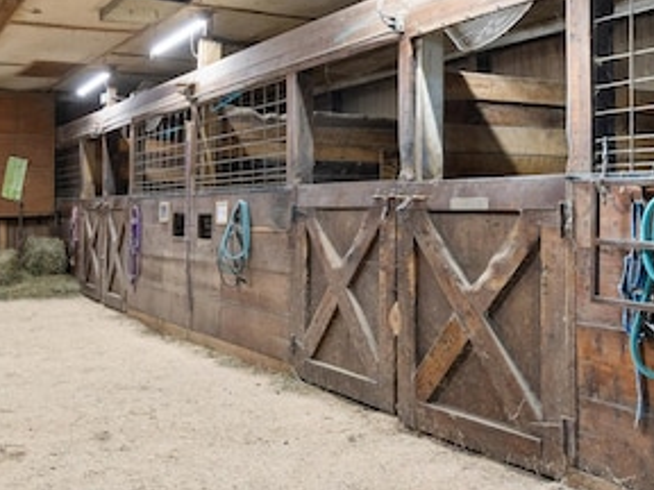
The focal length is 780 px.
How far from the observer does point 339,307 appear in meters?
4.57

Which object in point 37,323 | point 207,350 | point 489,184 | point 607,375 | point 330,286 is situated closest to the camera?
point 607,375

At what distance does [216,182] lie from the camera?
6.62 m

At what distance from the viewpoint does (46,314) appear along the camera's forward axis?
319 inches

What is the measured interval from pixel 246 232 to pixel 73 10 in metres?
2.66

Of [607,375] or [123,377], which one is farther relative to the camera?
[123,377]

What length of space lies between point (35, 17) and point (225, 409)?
4.29 metres

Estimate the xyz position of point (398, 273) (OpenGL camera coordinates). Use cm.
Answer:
(36, -15, -410)

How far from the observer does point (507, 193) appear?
3.41m

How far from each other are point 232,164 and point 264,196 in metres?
1.61

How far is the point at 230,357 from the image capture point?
584cm

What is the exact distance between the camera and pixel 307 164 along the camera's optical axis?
5.01 meters

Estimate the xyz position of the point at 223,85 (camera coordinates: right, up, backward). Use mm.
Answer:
(-800, 1224, -5965)

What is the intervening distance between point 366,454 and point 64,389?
6.99ft

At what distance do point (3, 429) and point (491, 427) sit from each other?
7.68 feet

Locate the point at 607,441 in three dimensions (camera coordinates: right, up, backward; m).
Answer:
(1.04, -0.73, -2.97)

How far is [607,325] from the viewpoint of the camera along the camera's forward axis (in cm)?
297

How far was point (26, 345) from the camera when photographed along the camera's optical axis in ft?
20.3

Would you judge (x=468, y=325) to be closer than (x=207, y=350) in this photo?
Yes

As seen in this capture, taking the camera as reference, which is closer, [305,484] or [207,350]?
[305,484]

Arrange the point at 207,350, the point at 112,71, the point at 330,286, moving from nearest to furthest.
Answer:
the point at 330,286 < the point at 207,350 < the point at 112,71

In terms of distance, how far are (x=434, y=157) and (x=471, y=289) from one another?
794 mm

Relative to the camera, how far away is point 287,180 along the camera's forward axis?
5175 millimetres
